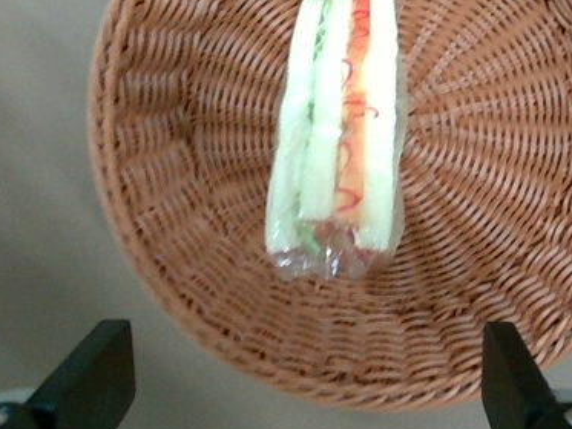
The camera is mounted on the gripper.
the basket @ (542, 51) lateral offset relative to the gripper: 111 millimetres right
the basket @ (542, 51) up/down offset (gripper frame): 73 millimetres up
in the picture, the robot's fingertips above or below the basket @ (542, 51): below
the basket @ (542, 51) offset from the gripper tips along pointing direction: 166 millimetres
